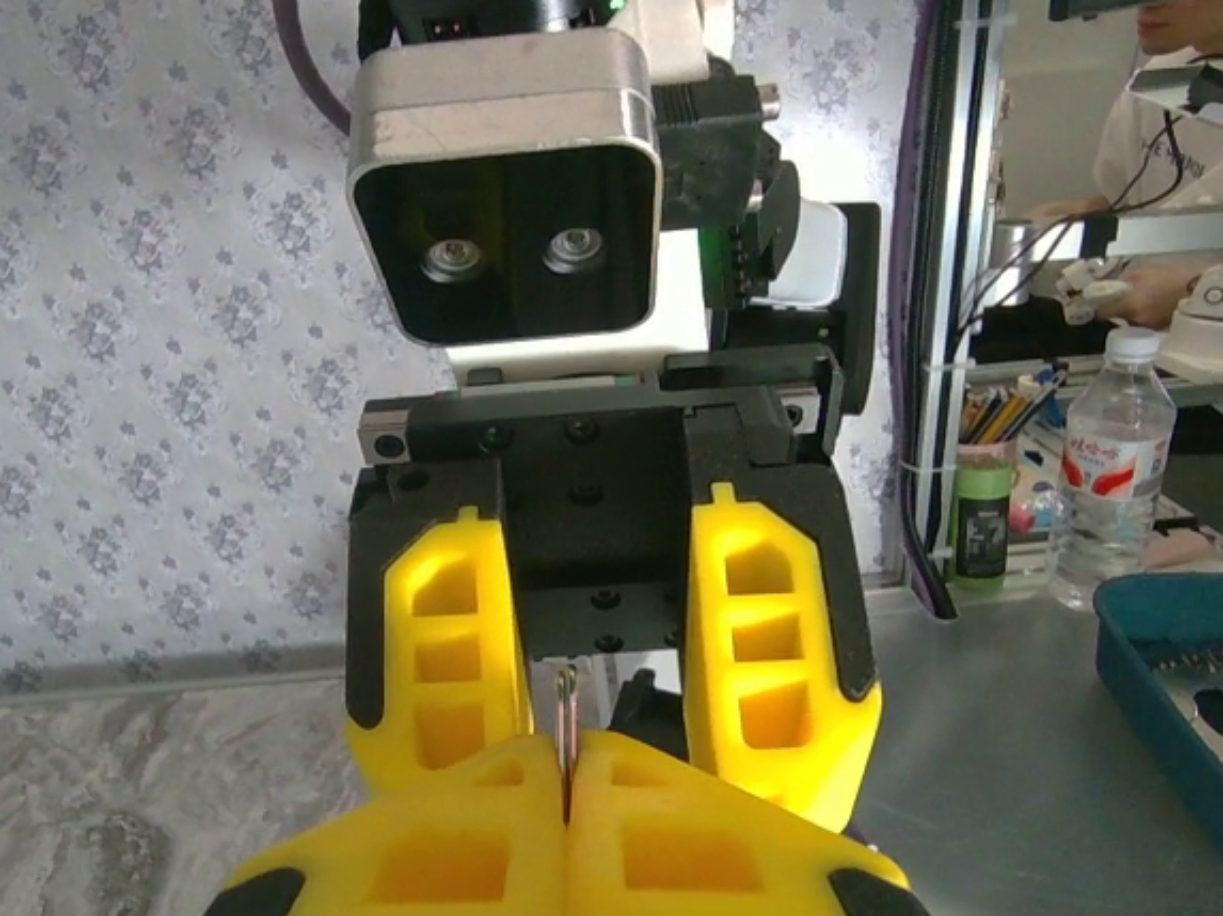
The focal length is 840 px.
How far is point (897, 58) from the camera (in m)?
0.594
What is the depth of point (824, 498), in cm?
13.8
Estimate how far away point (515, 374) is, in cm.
18.1
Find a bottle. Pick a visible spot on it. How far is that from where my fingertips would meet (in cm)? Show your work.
Where the fingertips would meet: pixel (562, 786), depth ≈ 9.3 cm
Bottle: pixel (1113, 453), depth ≈ 61.3 cm
Forward = object depth - fingertip depth = 61.3 - 9.3 = 52.0 cm
Right of the fingertips ≈ 41.5 cm
Down from the fingertips ≈ -4.8 cm
Total distance = sqrt(forward^2 + right^2 + down^2) = sqrt(52.0^2 + 41.5^2 + (-4.8)^2) = 66.7 cm
